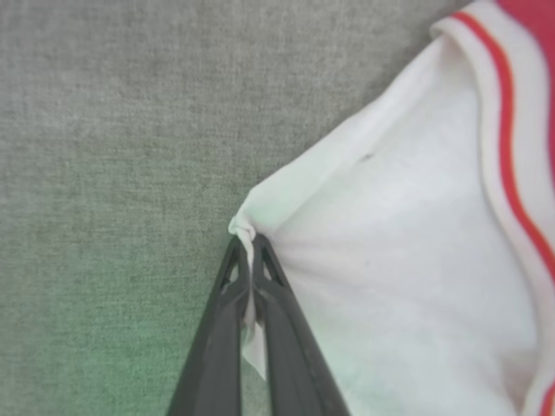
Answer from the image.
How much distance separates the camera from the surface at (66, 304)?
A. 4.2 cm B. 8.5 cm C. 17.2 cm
B
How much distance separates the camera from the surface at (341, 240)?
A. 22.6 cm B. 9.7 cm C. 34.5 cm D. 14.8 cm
B
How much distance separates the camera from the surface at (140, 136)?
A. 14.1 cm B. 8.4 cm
B
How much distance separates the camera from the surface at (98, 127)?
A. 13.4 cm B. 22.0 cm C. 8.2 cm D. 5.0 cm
C
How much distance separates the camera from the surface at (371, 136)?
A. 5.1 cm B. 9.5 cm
B
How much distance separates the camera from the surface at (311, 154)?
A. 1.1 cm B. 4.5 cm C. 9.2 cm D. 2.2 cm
C
